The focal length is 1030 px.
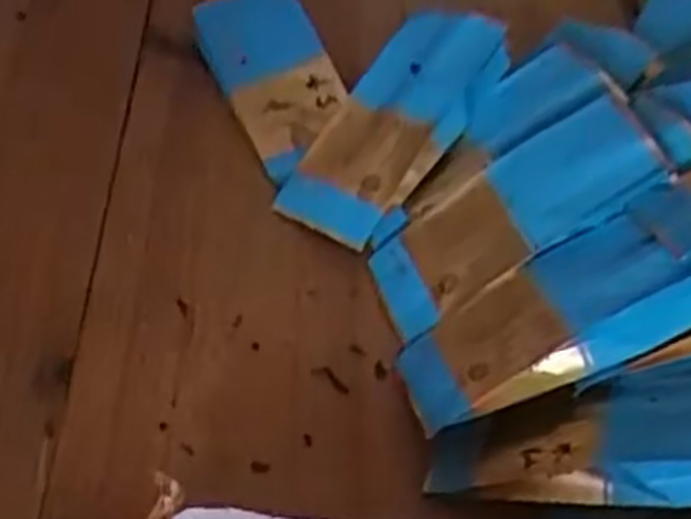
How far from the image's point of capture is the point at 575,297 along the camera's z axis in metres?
0.429

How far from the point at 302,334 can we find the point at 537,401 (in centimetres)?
10.6

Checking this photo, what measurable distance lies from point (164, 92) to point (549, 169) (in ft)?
0.677

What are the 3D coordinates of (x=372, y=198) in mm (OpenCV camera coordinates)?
(12, -28, 500)

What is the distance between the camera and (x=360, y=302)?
48.1 centimetres

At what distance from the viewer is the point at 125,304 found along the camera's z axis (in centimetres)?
43.9

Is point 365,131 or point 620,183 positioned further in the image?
point 365,131

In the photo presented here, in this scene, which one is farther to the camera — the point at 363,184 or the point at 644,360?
the point at 363,184

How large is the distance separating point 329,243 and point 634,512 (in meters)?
0.186

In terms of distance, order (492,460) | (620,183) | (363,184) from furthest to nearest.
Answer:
1. (363,184)
2. (620,183)
3. (492,460)

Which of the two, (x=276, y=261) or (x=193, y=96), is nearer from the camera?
(x=276, y=261)

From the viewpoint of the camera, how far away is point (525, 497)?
403mm

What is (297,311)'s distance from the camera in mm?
469

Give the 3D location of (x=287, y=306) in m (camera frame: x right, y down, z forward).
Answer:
(-0.026, 0.021, 0.470)

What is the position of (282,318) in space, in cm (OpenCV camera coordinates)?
(-2.9, 2.6, 46.6)

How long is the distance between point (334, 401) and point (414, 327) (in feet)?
0.171

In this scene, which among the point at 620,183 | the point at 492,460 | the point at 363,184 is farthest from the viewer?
the point at 363,184

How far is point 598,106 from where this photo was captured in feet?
1.582

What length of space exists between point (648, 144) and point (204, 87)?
0.227m

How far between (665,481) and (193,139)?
0.279 m

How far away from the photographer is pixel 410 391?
0.449 m

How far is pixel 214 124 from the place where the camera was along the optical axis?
0.543 m

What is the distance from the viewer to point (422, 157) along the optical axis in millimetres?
509
